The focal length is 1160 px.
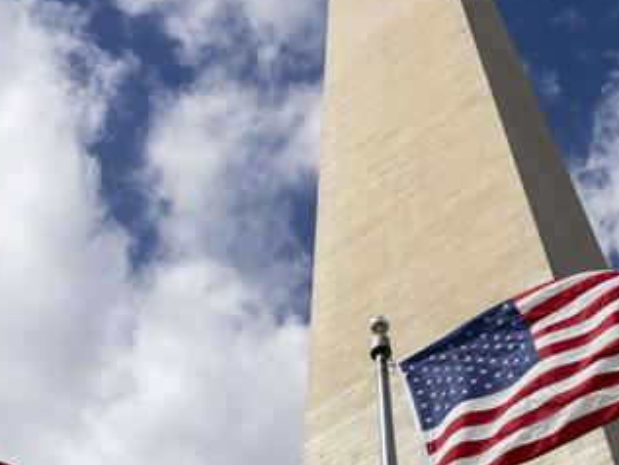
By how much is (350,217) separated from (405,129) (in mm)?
2375

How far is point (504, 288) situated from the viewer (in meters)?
17.6

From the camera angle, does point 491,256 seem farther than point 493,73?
No

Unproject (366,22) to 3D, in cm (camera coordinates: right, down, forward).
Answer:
(138, -498, 2799)

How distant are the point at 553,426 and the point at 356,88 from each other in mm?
17787

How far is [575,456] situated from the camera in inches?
563

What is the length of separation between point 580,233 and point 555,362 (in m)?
12.9

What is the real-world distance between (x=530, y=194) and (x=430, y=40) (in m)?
6.86

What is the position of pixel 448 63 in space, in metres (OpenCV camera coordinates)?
(2.85, -3.45, 23.89)

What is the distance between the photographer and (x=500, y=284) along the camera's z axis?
1769 centimetres

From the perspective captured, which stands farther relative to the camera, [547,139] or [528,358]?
[547,139]

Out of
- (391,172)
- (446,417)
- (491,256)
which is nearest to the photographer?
(446,417)

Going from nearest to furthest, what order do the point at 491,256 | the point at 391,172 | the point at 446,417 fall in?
the point at 446,417, the point at 491,256, the point at 391,172

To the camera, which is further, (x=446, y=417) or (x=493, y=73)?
(x=493, y=73)

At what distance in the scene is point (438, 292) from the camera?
724 inches

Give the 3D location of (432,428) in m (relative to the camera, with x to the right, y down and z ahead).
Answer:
(0.94, 1.50, 8.80)

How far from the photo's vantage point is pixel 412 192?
21.0m

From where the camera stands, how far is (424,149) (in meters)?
21.8

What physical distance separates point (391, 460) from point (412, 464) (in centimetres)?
707

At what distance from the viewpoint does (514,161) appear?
2000 centimetres

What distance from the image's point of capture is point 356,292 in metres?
19.9

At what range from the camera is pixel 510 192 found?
63.2 ft

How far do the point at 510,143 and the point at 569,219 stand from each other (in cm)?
184
